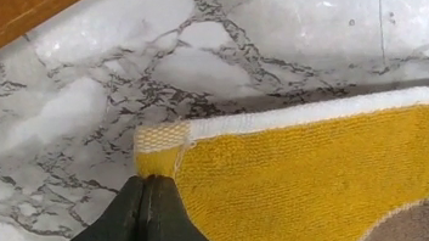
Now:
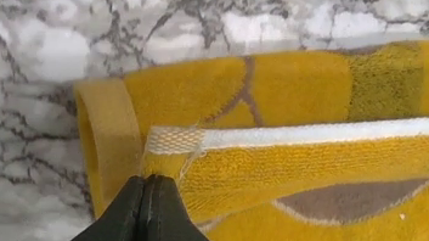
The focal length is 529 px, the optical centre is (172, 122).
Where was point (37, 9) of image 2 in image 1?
hidden
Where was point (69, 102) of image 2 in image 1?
out of view
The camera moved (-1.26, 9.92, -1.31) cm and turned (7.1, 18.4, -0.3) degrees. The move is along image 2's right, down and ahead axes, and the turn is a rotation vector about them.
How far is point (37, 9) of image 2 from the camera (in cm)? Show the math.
In image 1: hidden, so can't triangulate
Depth: about 20.0 cm
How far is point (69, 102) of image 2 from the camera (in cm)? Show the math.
In image 1: out of view, so can't triangulate
Depth: about 20.6 cm
